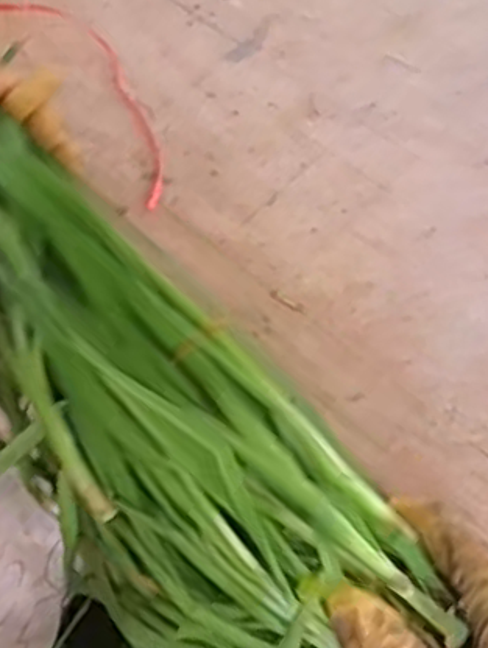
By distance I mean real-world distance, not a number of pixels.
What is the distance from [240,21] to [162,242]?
0.679 feet

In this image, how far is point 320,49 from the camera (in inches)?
24.42

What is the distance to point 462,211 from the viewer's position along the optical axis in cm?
55.2

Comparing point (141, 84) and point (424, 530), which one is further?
point (141, 84)

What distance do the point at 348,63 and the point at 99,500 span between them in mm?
419

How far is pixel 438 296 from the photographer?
1.696 ft

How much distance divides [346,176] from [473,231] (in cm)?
8.4

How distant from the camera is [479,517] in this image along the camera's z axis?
45.2cm

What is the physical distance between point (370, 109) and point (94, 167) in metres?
0.194

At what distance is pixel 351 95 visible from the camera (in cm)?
59.9

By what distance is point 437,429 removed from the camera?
475 millimetres

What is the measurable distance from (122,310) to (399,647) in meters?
0.146

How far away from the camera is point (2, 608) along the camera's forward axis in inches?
17.17

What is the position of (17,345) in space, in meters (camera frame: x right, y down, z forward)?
(-0.081, 0.007, 0.314)

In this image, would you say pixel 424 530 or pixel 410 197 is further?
pixel 410 197

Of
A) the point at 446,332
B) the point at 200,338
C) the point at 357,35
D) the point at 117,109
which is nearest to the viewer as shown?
the point at 200,338

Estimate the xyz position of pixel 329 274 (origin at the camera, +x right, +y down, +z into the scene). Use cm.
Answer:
(5.0, -2.9, 51.9)

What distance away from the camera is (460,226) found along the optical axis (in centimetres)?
54.6

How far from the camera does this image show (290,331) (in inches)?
19.52

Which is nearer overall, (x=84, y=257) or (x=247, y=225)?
(x=84, y=257)

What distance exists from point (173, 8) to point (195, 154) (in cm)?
14.1

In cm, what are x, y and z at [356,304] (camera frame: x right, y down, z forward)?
(6.4, -1.2, 51.0)

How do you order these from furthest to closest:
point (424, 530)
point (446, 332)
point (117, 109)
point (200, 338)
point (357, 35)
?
point (357, 35)
point (117, 109)
point (446, 332)
point (424, 530)
point (200, 338)
